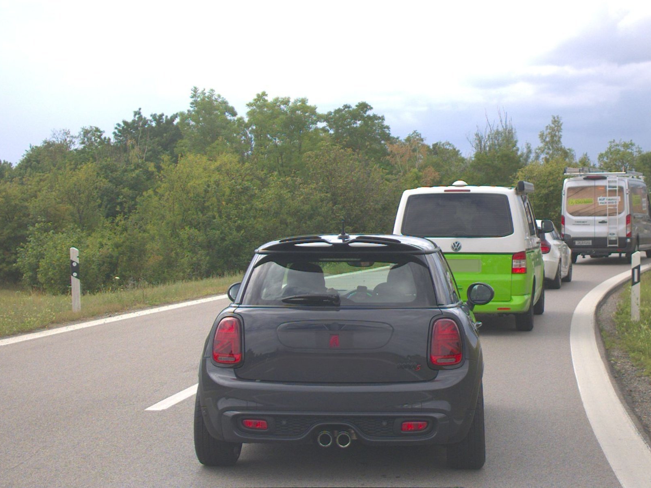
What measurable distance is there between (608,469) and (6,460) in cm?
371

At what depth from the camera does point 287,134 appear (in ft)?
203

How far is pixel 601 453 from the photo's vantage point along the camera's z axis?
8996 mm

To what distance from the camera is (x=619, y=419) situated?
1063 cm

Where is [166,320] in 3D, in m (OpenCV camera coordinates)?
(-2.36, 1.12, 20.70)

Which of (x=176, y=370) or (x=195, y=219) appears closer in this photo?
(x=176, y=370)

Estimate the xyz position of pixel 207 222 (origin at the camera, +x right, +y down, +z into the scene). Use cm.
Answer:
(-403, -73, 4747)

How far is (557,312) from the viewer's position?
21884 millimetres

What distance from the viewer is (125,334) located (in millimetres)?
18452

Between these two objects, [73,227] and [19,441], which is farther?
[73,227]

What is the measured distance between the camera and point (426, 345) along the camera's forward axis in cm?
784

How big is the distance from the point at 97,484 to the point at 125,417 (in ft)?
8.94

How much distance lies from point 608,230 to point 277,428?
104ft

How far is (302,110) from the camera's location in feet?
206

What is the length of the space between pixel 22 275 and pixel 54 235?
5.56m

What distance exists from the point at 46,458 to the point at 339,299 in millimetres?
2255

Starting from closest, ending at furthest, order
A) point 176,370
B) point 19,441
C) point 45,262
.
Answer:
point 19,441 → point 176,370 → point 45,262

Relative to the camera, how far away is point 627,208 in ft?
125

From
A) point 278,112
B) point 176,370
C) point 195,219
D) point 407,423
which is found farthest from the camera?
point 278,112

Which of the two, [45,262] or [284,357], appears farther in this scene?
[45,262]

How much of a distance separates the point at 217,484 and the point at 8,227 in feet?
139

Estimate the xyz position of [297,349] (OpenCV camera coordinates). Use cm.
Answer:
(-15, 58, 771)

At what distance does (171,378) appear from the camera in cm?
1335
